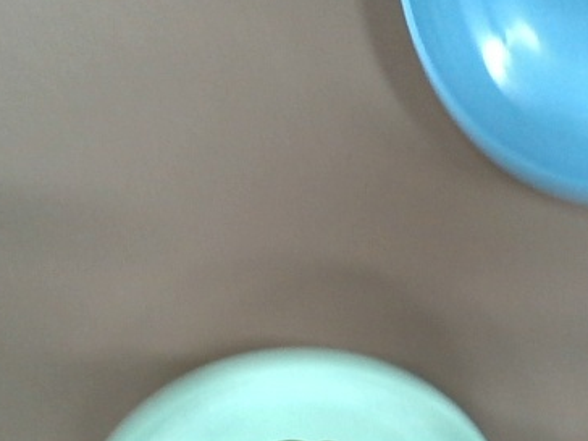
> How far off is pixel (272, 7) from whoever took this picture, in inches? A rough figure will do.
10 inches
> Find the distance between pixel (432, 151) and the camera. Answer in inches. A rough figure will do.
10 inches
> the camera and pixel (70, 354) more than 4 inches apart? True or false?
true
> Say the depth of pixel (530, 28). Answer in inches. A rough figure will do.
10 inches
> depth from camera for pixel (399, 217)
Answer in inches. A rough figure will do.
11 inches
